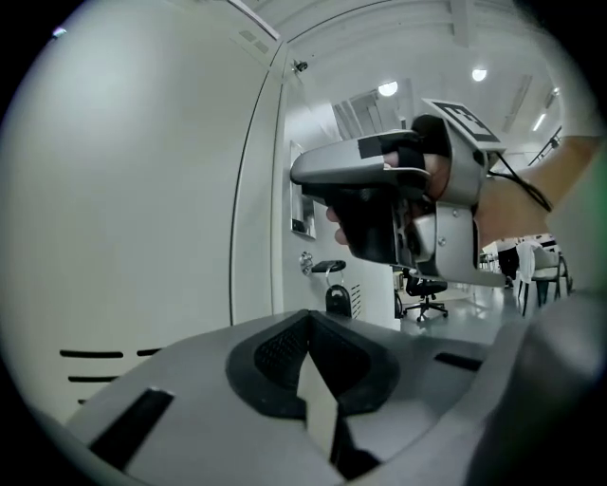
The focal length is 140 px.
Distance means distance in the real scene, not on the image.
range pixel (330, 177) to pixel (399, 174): 5 centimeters
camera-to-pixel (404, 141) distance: 8 centimeters
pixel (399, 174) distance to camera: 8 centimeters
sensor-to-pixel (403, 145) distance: 8 centimeters
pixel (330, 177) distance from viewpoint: 10 centimeters
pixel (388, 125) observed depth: 377 centimeters
